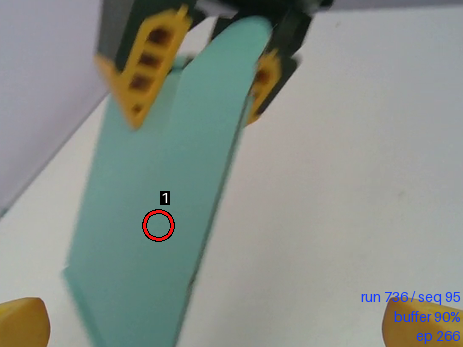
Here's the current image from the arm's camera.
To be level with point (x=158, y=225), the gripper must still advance 5.3 cm.
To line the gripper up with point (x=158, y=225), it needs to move 2.7 cm to the left.
